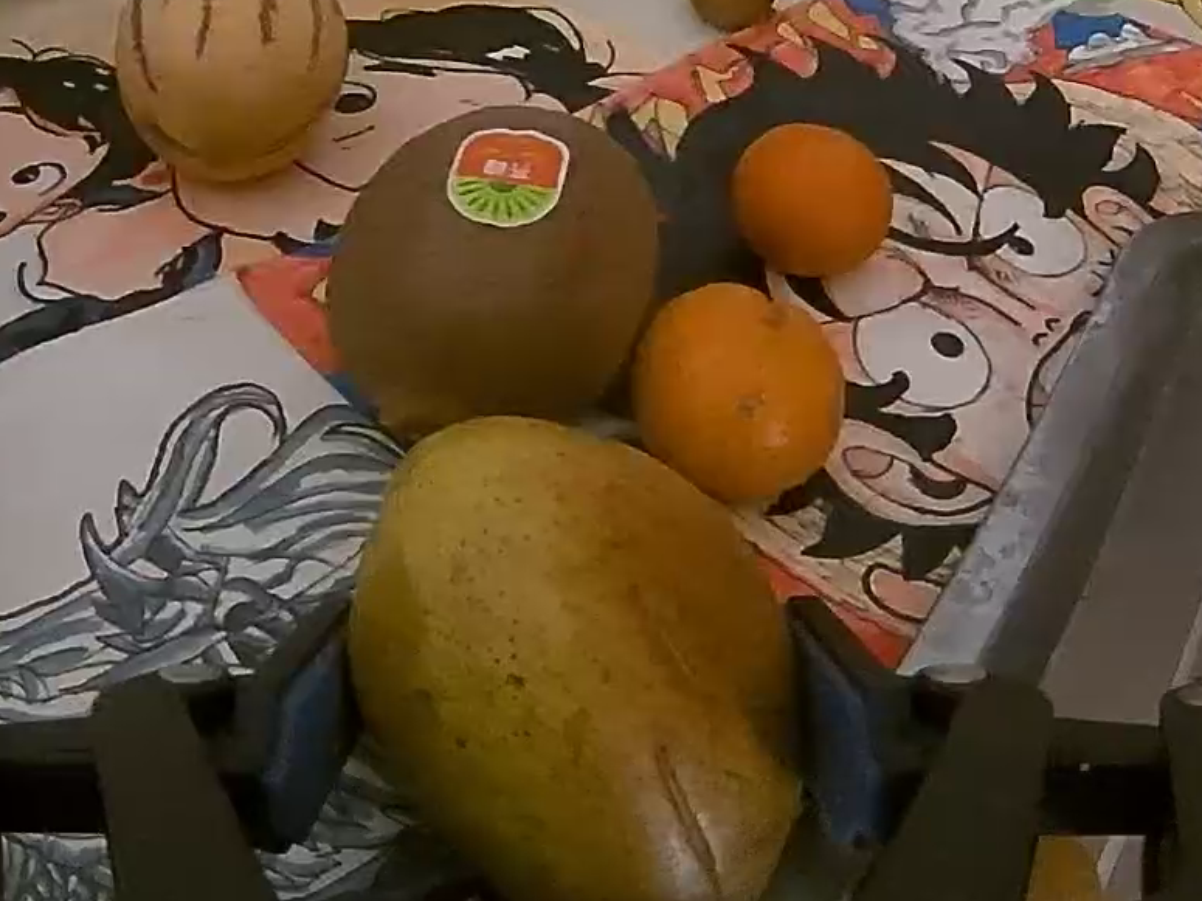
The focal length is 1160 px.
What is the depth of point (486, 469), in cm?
12.4
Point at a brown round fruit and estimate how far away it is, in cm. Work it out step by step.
Location: (493, 262)
Endpoints: (328, 286), (658, 251)
Span in the image = √((658 − 328)² + (286 − 251)²) = 332 px
True span ≈ 5.5 cm
Distance from the camera = focal length × true span / span in the image = 1160 × 5.5 / 332 = 19.2 cm
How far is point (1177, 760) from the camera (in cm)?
7.4
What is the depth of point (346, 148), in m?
0.266
